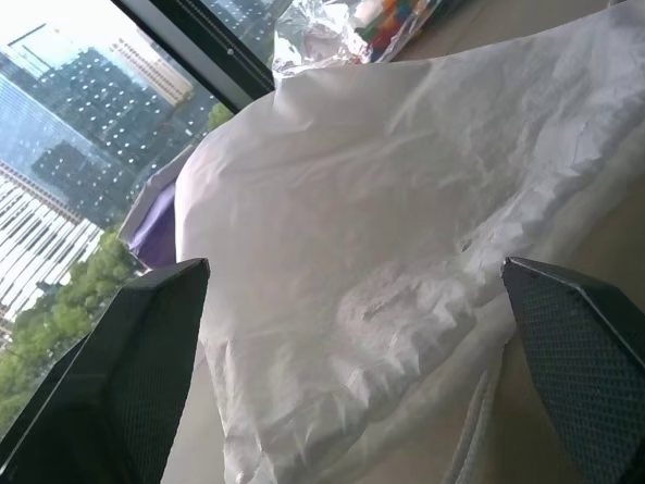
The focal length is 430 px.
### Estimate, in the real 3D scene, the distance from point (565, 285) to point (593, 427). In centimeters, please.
The distance is about 2.3 centimeters.

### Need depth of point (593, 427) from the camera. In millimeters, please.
Maybe 69 millimeters.

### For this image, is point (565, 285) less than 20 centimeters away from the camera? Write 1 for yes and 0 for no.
1

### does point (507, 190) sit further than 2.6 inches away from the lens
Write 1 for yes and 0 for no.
1

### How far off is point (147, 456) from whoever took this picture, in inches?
2.6 inches or so.

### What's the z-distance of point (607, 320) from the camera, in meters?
Depth: 0.066 meters.

